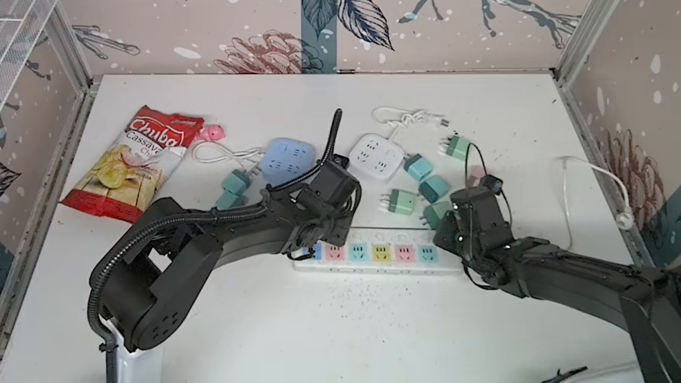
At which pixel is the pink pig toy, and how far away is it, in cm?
(212, 133), 110.2 cm
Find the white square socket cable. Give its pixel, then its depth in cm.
(400, 118), 112.9 cm
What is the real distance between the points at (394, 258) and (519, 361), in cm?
25.2
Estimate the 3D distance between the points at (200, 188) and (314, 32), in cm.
45.3
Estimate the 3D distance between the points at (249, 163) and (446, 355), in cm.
50.9
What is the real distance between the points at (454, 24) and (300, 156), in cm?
48.2
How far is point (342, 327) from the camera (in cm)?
86.1
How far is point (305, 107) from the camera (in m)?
1.18
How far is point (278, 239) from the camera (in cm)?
65.0
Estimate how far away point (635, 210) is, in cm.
101.5
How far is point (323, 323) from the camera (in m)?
0.86
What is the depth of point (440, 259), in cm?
89.7
